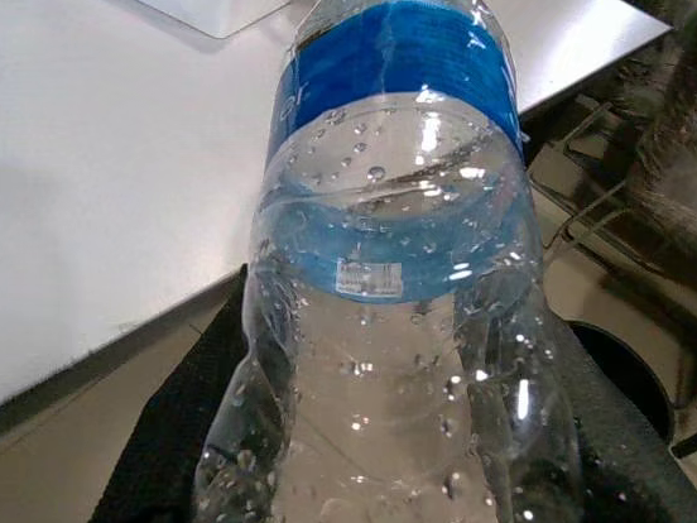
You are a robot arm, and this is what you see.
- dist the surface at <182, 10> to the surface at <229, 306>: 28.5 centimetres
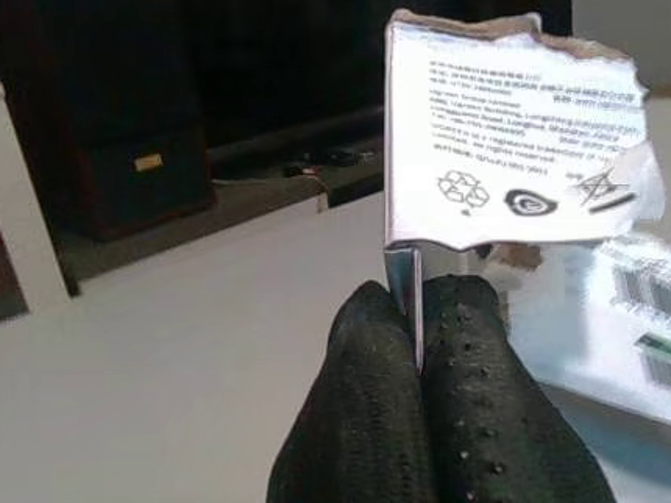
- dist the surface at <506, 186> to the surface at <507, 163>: 0.7 centimetres
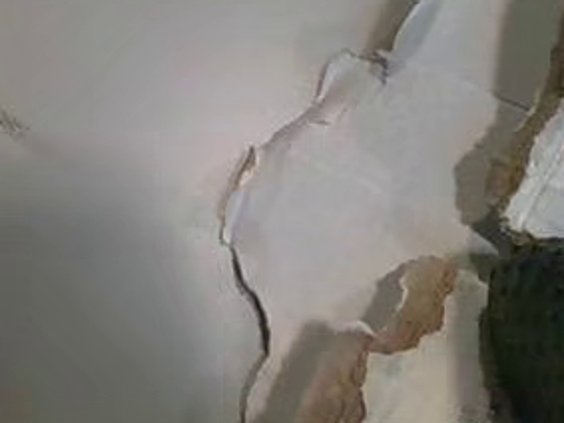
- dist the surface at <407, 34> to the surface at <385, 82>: 1.0 centimetres
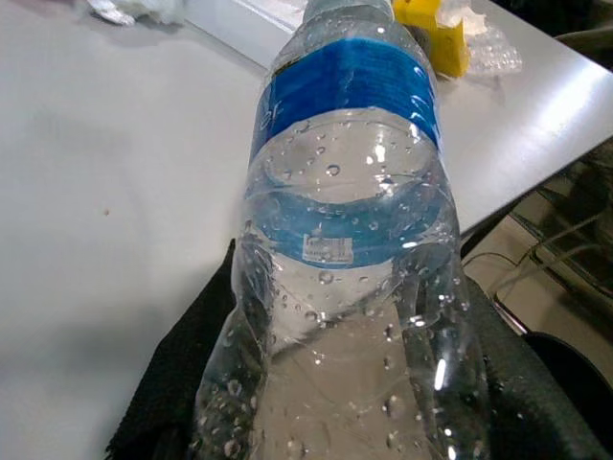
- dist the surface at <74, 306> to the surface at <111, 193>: 5.7 centimetres
